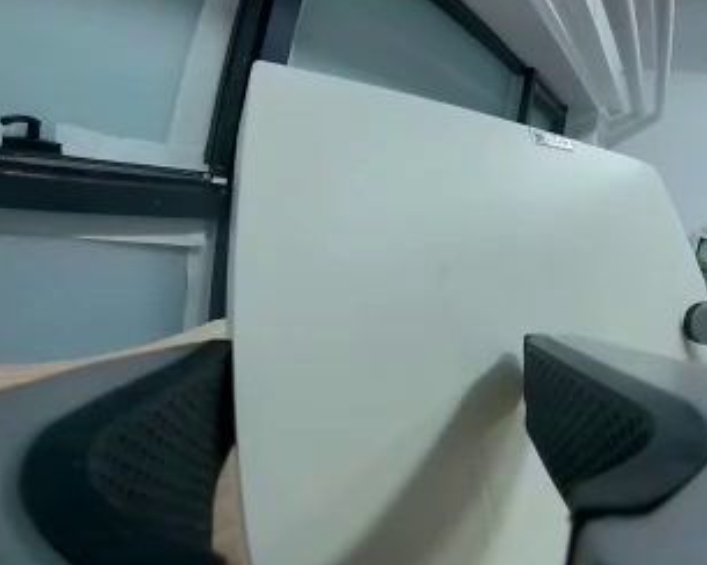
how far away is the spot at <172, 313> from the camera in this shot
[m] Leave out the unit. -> 0.909
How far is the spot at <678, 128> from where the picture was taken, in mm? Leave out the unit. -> 2364
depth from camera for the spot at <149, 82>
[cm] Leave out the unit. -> 63.6
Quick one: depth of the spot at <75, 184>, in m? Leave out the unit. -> 0.589
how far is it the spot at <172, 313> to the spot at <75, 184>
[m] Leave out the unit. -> 0.419
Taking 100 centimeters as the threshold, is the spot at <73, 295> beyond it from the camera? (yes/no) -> No.
